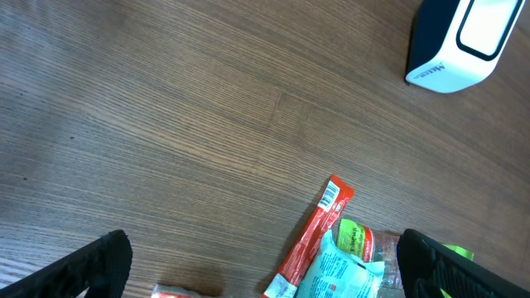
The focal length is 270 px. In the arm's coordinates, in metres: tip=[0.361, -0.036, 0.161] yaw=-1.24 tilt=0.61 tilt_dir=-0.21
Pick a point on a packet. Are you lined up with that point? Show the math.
Packet: pixel (337, 194)
Spot straight below the gripper: (202, 194)
Gap right in the picture ≈ 0.150 m
Gap up in the picture ≈ -0.005 m
Picture right, in the arm's axes = (cos(yaw), sin(yaw)) = (cos(-1.24), sin(-1.24)) = (0.325, -0.946)
Picture up, in the arm's axes = (-sin(yaw), cos(yaw)) = (0.946, 0.325)
Move = gap right × picture right + gap up × picture up = 0.150 × (0.325, -0.946) + (-0.005) × (0.946, 0.325) = (0.044, -0.144) m
Goal = tip + move = (0.361, -0.036) + (0.044, -0.144) = (0.405, -0.180) m
Distance to move = √(0.044² + (-0.144)²) = 0.151 m
Lined up (within 0.02 m)? 0.151 ≥ 0.02, so no
